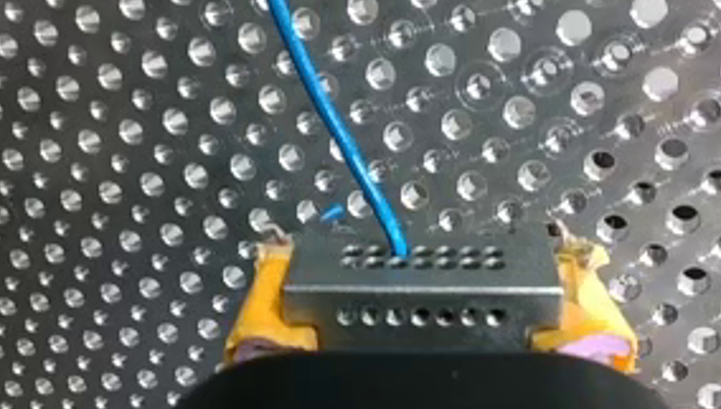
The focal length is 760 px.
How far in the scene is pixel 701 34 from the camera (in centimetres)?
19.7

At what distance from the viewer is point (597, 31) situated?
0.679 feet

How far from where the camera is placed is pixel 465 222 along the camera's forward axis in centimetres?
24.3

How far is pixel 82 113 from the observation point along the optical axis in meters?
0.29

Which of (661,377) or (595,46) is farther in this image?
(661,377)

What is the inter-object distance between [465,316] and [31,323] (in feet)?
0.92

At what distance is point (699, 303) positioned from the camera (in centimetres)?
22.2

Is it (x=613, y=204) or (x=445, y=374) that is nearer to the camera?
(x=445, y=374)

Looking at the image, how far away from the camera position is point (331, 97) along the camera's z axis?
0.814 ft

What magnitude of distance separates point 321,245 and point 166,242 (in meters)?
0.18

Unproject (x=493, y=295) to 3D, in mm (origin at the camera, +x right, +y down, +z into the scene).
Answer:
(21, 14, 116)

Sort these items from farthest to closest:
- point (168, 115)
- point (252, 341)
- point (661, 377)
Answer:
1. point (168, 115)
2. point (661, 377)
3. point (252, 341)

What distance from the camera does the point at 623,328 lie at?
0.12m

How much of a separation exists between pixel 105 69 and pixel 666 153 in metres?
0.19

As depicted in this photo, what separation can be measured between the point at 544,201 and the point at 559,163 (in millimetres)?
13

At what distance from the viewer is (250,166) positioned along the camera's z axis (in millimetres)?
271

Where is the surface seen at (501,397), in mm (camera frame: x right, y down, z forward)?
(15, 20, 79)
